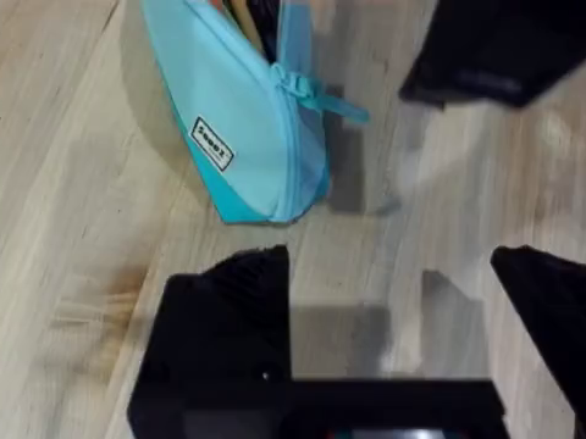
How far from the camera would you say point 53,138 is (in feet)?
1.000

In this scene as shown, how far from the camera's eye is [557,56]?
0.129 meters

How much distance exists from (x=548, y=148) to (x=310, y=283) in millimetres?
208

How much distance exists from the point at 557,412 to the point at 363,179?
19.5cm

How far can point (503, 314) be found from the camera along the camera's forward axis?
0.296m

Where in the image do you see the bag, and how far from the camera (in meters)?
(236,122), 0.248 meters

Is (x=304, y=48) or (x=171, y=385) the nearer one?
(x=171, y=385)

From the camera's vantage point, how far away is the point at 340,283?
0.293 meters

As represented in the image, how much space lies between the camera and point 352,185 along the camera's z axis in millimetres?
313

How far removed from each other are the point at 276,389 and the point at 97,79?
0.289m

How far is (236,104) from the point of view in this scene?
0.242m

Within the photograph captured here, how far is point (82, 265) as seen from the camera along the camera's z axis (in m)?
0.283

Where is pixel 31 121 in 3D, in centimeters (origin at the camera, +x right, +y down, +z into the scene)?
(-18.1, -6.8, 30.7)

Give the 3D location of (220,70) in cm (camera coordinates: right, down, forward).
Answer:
(-3.9, -8.0, 23.9)

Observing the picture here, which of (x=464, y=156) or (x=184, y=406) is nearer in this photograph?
(x=184, y=406)

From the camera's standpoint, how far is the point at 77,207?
293mm

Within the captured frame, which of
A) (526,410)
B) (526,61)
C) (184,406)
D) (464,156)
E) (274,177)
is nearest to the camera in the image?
(184,406)

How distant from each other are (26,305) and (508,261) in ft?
0.894
